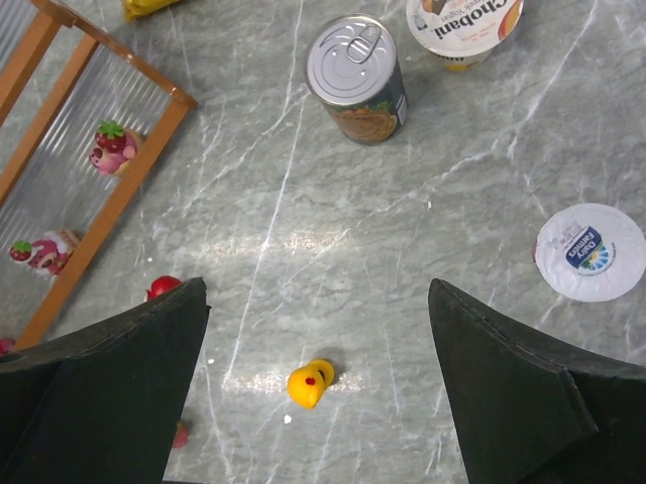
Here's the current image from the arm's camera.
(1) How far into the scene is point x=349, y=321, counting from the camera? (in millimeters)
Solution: 402 mm
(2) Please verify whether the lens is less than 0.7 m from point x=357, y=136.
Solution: yes
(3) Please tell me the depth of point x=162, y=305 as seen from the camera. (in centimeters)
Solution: 11.2 cm
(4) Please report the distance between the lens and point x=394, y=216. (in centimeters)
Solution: 39.7 cm
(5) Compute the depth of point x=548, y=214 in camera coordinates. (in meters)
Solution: 0.359 m
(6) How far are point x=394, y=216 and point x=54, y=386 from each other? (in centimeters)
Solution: 35.1 cm
